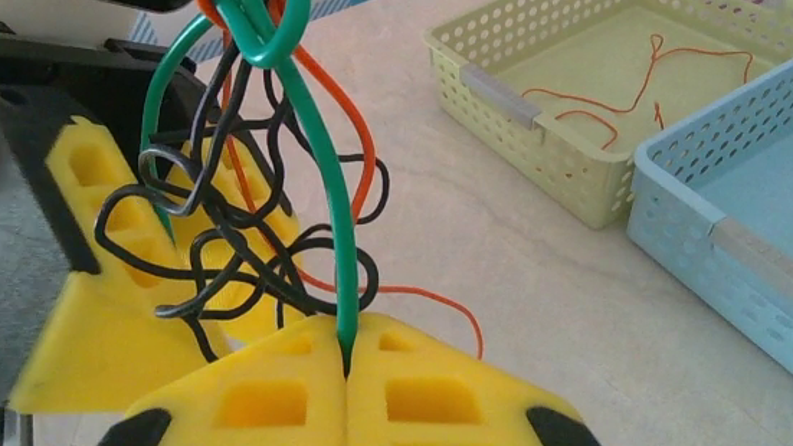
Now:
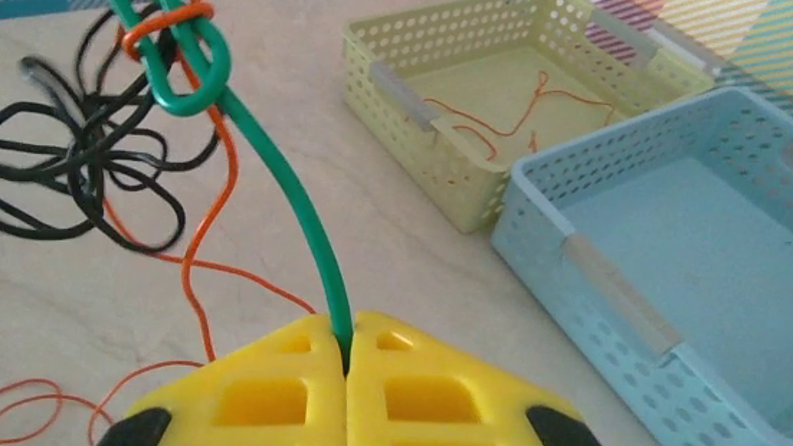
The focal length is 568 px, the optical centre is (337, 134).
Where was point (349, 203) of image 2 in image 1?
[464, 216]
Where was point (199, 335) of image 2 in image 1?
hidden
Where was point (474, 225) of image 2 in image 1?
[605, 219]
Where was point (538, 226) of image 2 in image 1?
[679, 214]
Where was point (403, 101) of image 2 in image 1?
[501, 101]
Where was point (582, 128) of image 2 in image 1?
[716, 86]
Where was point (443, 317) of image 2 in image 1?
[587, 326]
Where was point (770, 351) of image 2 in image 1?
out of view
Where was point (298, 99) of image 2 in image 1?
[395, 116]
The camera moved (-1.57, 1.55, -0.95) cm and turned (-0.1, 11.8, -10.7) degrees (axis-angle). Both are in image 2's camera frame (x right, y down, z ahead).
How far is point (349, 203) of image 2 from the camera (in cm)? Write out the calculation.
In image 1: (464, 216)
Lens distortion: small
Corrected for the turn = (464, 216) rotated by (0.1, -11.8, 10.7) degrees = (329, 224)
Shift in y = 224 − 203 = 21 px
Pixels from centre = 224 − 134 = 90 px
Depth = (focal length × move down − pixels from centre × move ahead) / shift = (568 × 1.55 − 90 × (-0.95)) / 21 = (880.4 − (-85.5)) / 21 = 965.9 / 21 = 46.0 cm
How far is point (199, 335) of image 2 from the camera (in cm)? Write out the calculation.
In image 1: hidden, so can't triangulate
Estimated depth ≈ 35.8 cm
